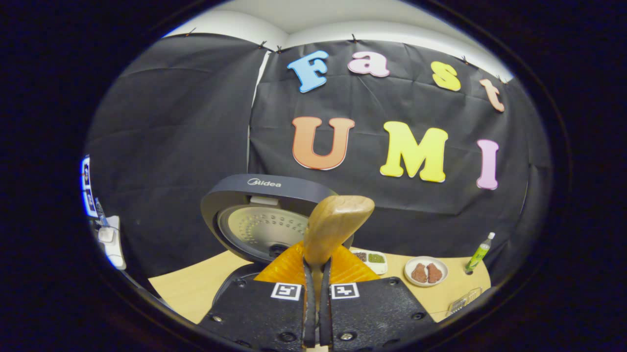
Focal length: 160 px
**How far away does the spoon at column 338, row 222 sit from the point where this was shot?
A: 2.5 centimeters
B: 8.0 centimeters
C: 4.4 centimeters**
B

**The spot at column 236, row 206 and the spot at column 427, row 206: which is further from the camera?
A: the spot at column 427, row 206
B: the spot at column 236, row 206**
A

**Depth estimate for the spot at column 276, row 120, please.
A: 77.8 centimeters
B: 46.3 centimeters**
A

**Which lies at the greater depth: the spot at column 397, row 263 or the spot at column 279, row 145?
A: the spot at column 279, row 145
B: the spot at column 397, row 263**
A

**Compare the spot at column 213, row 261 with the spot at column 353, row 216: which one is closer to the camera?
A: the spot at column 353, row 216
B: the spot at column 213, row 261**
A

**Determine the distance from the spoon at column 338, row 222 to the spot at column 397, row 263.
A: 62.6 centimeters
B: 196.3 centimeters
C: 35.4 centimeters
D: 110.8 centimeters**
A

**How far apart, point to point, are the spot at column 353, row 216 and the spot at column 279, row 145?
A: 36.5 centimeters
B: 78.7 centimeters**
B

